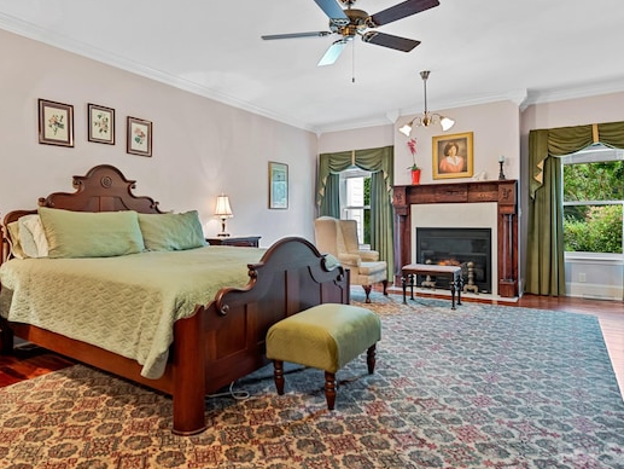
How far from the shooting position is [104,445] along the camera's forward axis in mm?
2011

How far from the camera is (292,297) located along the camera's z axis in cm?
294

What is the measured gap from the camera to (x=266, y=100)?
576 cm

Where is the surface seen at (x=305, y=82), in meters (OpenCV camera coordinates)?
(-0.08, -1.84, 5.01)

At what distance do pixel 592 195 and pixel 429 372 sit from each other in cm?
424

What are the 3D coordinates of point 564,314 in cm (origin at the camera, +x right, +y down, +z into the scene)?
(273, 87, 467)

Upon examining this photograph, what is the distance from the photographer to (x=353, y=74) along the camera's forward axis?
472 centimetres

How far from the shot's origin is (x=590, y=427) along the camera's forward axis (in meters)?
2.25

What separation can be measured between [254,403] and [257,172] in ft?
13.6

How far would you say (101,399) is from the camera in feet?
8.26

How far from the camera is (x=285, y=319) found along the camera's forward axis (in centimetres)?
260

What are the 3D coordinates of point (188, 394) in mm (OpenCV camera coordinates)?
(-619, 799, 2083)

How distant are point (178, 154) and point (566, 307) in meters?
4.94

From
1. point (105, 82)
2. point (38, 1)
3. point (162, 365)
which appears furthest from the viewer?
point (105, 82)

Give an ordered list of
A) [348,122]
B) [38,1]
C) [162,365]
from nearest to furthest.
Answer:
[162,365] < [38,1] < [348,122]

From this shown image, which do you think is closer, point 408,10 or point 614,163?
point 408,10

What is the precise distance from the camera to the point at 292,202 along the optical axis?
22.6 feet

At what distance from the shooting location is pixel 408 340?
3723mm

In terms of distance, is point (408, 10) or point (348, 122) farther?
point (348, 122)

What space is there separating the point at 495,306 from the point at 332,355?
3451mm

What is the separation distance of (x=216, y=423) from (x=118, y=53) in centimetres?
364

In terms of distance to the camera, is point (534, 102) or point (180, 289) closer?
point (180, 289)

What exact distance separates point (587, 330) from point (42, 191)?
5165 mm
